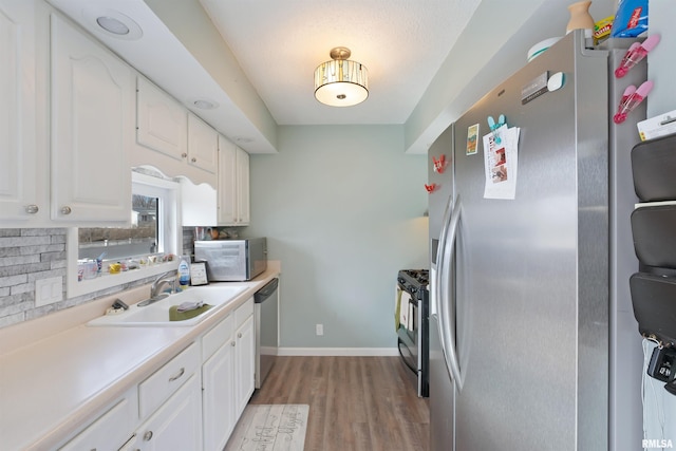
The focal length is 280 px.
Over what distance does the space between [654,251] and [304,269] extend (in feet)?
9.14

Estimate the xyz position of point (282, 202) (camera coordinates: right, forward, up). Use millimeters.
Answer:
(-625, 3117, 262)

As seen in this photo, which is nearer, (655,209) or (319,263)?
(655,209)

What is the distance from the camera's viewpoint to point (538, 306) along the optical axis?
2.36 feet

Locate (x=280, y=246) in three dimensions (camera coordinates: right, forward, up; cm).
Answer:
(-65, 312, -24)

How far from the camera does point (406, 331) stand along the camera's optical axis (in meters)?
2.60

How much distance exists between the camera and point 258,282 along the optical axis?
2.40 m

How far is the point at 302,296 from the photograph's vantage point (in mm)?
3107

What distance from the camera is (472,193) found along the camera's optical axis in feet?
3.29

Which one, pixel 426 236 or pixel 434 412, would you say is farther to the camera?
pixel 426 236

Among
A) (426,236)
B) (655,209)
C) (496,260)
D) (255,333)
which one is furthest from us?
(426,236)

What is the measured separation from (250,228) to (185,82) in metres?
1.81

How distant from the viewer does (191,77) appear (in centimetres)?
148

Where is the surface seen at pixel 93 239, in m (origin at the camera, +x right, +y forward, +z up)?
(-1.40, 1.59, -0.08)

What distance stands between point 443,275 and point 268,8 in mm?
1562

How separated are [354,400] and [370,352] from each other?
2.81 feet

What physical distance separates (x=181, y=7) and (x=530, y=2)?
142 cm

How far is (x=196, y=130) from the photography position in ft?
6.54

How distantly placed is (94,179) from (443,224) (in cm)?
147

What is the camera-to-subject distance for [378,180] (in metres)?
3.10

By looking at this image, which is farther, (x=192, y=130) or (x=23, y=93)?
(x=192, y=130)

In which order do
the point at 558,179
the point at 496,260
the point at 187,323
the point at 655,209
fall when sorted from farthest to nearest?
the point at 187,323 > the point at 496,260 > the point at 558,179 > the point at 655,209

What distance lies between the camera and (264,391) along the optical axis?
2.37 meters
